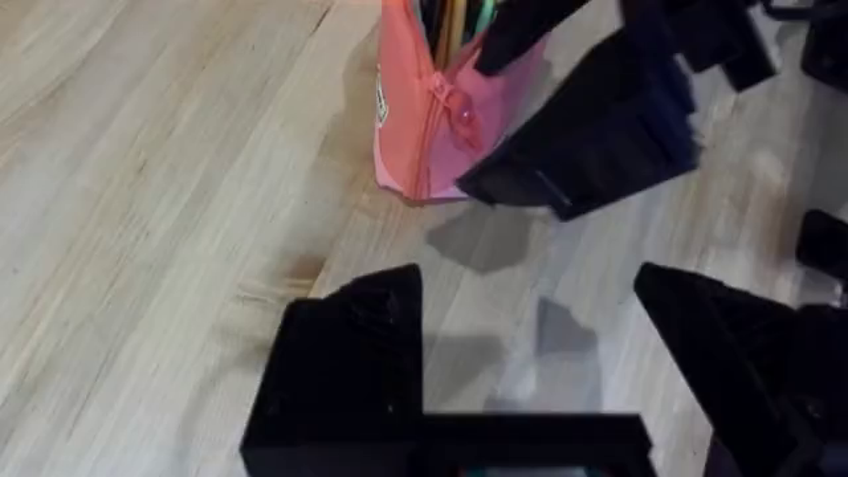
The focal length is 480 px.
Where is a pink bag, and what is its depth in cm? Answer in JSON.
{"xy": [445, 110], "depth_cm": 27.4}
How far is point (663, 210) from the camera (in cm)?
36.8
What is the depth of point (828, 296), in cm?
36.2
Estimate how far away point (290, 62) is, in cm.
37.1
